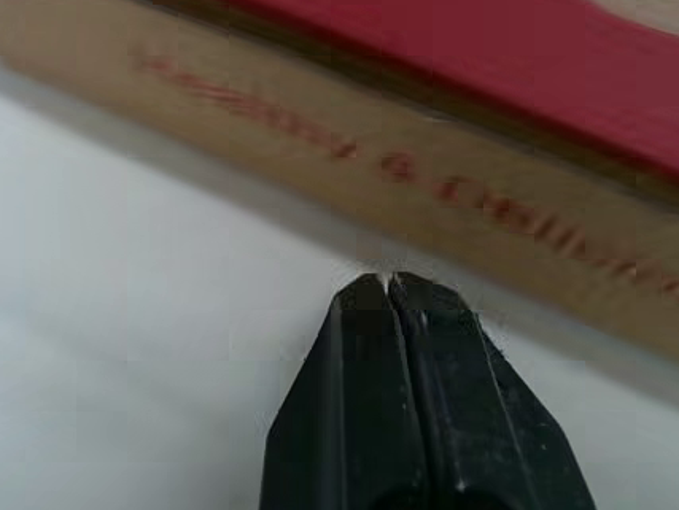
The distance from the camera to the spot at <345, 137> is 3 inches.
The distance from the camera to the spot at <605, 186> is 3 inches.
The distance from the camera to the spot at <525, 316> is 4 inches.
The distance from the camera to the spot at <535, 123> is 3 inches.
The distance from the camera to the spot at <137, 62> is 4 inches.
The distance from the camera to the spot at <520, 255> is 4 inches.
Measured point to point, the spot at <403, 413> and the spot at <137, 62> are 3 inches apart.
